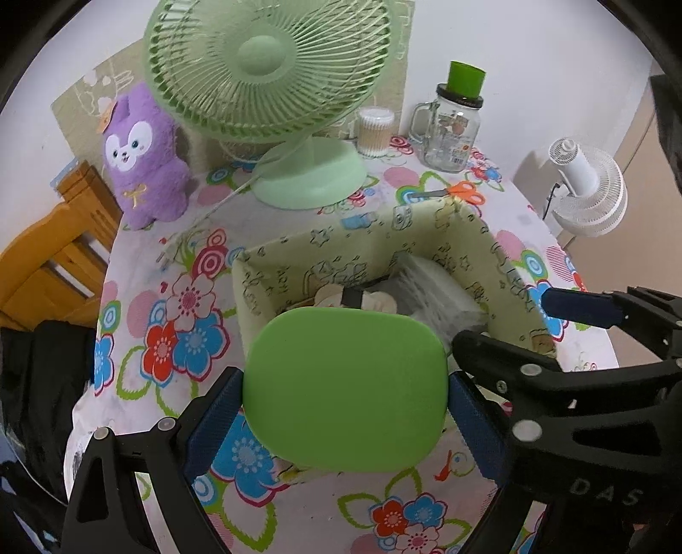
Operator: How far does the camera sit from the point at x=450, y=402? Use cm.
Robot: Its depth is about 10.4 cm.
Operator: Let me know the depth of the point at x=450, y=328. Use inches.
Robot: I'd say 7.7 in.
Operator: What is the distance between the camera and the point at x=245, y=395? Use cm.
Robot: Its depth is about 10.6 cm.
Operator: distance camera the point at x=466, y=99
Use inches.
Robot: The depth is 10.2 in.
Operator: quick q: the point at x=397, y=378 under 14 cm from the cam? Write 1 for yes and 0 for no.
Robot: 1
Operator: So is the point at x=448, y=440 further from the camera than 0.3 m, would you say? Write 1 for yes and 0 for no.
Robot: 0
